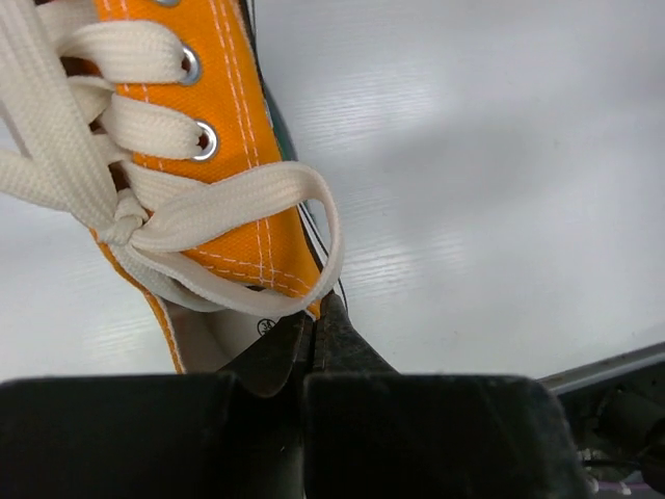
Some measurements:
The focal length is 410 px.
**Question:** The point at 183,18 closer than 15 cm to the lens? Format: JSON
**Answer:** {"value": true}

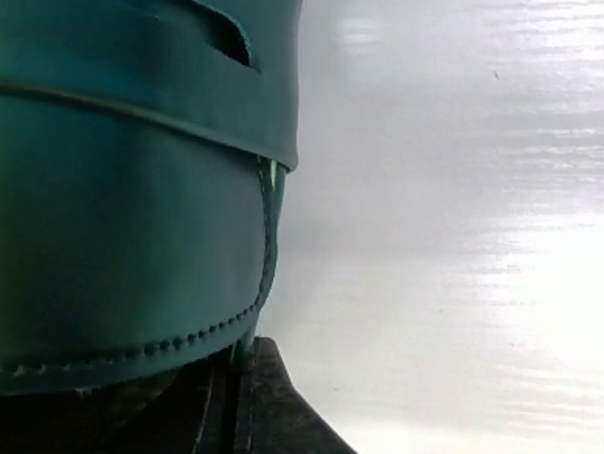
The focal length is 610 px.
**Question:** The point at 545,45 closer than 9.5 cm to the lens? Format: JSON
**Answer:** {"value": false}

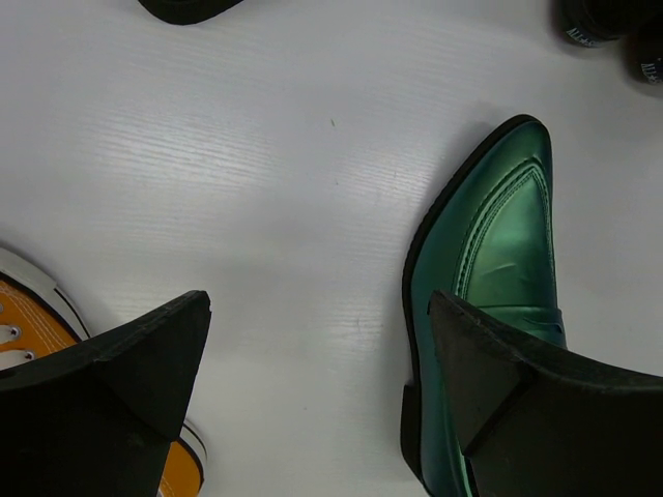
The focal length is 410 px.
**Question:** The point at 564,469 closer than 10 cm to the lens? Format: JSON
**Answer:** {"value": true}

